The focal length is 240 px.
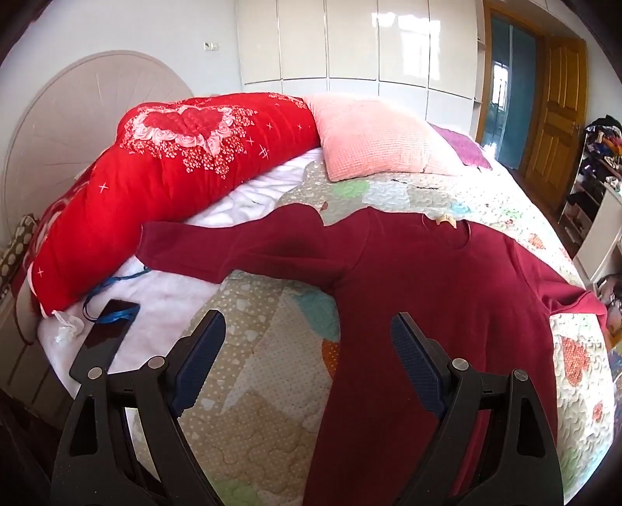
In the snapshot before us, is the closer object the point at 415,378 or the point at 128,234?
the point at 415,378

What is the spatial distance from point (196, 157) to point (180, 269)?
0.694 ft

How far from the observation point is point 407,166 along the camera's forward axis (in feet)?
1.78

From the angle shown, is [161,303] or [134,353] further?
[161,303]

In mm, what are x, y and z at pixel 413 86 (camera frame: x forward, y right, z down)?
(1469, 869, -1392)

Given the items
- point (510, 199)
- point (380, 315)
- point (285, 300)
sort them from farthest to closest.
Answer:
point (510, 199) > point (285, 300) > point (380, 315)

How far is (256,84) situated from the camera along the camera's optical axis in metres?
1.80

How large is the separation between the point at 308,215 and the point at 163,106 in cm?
51.5

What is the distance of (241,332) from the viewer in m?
0.26

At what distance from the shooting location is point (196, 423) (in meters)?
0.17

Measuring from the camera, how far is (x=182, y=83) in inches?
45.54

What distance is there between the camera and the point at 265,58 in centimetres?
160.4

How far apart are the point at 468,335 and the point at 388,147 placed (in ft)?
1.47

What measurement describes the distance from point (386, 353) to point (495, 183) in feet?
2.24

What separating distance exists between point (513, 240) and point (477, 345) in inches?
11.05

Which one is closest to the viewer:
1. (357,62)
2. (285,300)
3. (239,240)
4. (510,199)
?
(285,300)

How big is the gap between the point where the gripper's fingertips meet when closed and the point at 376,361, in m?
0.14

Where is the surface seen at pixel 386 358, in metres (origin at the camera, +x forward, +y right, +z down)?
(0.221, 0.081, 0.106)

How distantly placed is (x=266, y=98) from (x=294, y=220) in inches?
20.93

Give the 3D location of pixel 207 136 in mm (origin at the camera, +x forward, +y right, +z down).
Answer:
(420, -208, -246)

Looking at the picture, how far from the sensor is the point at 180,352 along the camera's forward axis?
75 millimetres

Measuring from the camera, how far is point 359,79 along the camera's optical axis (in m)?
1.56

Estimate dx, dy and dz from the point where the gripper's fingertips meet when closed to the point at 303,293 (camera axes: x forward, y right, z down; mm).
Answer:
(180, -5, 15)

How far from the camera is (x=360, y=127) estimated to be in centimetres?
51.0

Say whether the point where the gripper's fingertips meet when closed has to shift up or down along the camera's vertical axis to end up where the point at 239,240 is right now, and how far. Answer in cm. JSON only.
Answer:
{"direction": "up", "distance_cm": 5.7}

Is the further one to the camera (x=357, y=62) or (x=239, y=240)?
(x=357, y=62)

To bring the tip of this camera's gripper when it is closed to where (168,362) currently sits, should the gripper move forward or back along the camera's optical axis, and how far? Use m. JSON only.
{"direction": "back", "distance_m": 0.062}
